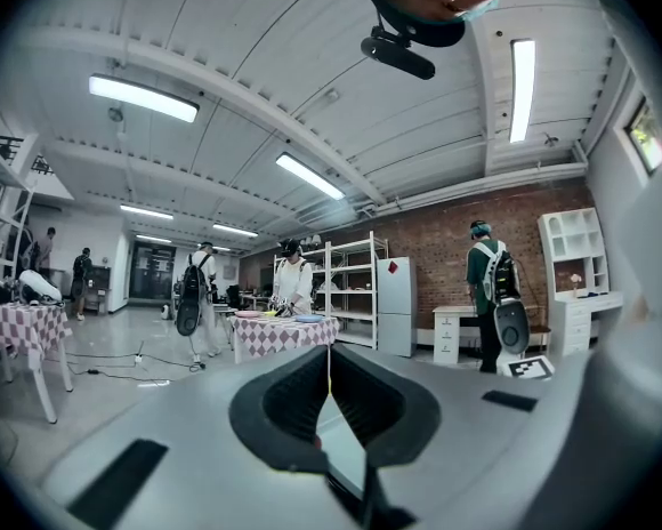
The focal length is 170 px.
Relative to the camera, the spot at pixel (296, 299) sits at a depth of 184 cm.
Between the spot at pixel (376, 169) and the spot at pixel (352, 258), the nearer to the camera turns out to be the spot at pixel (376, 169).
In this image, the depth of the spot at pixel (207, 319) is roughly 199 cm.
